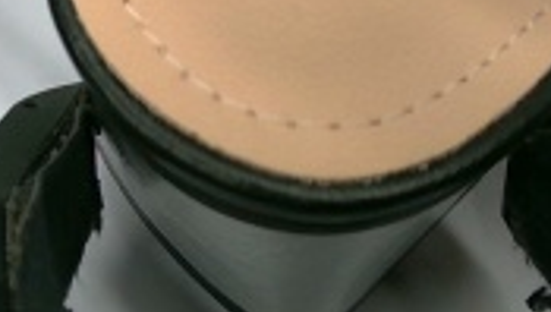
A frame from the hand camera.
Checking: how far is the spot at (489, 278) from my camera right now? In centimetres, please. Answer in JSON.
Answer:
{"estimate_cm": 11.6}
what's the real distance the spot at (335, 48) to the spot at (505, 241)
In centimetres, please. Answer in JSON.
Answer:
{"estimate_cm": 7.0}
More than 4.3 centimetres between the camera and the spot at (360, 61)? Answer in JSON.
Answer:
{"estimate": true}
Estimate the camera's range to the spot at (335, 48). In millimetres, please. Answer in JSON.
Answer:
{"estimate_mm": 63}
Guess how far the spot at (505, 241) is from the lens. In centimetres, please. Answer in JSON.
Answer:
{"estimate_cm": 11.9}
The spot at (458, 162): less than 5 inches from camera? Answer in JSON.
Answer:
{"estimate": true}
